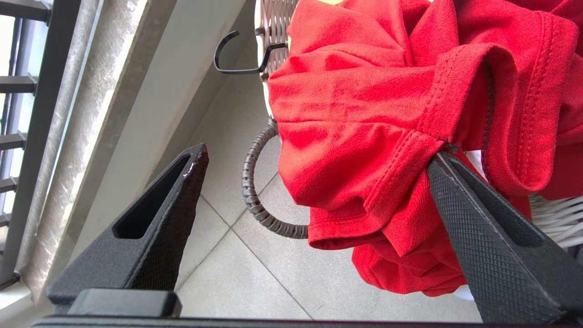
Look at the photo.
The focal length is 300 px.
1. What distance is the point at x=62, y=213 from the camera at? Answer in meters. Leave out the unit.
0.681
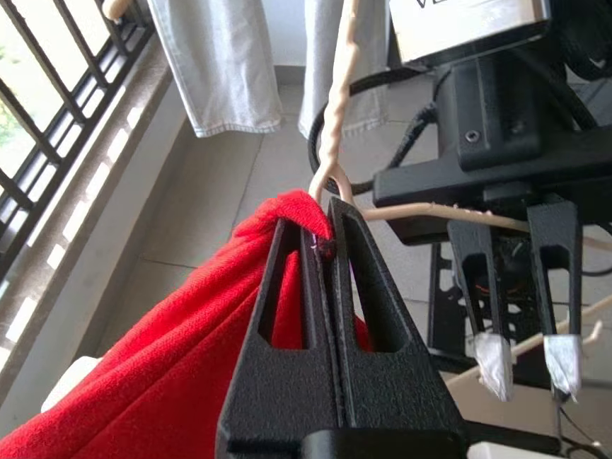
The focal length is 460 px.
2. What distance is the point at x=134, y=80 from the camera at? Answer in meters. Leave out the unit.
1.271
